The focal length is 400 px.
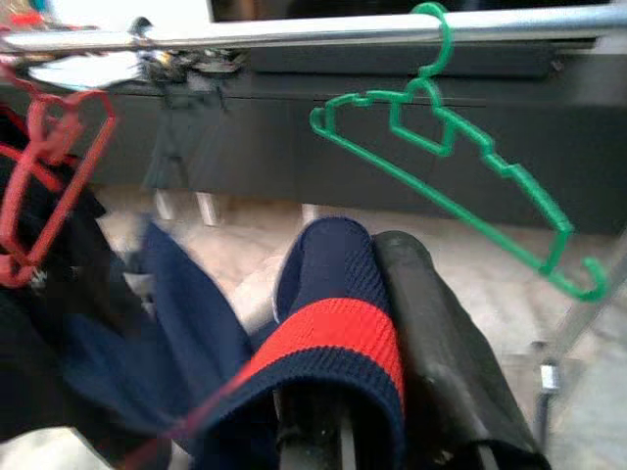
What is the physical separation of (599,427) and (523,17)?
956 mm

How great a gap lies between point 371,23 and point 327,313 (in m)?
0.323

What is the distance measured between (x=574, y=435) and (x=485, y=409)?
3.457 ft

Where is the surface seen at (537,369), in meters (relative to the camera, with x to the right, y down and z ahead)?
(0.408, 0.252, 0.725)

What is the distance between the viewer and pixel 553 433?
873 millimetres

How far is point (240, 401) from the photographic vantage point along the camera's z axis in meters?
0.069

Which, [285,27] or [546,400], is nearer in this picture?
[285,27]

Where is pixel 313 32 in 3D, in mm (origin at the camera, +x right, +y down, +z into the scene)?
(0, -167, 335)

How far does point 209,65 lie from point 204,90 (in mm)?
142

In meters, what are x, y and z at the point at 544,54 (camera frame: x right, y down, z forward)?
(0.547, -0.420, 0.943)

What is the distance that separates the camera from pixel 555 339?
2.177ft

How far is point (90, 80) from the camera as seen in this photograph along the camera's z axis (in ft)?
3.666

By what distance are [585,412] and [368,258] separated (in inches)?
43.32

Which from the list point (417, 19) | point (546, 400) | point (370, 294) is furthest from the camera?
point (546, 400)

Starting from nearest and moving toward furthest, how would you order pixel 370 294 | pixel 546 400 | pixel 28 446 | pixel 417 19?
pixel 370 294 < pixel 417 19 < pixel 546 400 < pixel 28 446

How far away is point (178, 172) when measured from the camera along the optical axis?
1203mm

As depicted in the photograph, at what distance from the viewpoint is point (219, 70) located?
1.138 m

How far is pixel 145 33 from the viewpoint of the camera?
14.17 inches

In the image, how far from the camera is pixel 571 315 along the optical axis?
62.0 centimetres

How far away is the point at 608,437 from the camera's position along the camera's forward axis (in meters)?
0.869

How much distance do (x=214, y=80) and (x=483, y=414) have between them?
3.859 ft

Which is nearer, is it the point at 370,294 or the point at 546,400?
the point at 370,294

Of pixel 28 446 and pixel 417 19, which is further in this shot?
pixel 28 446
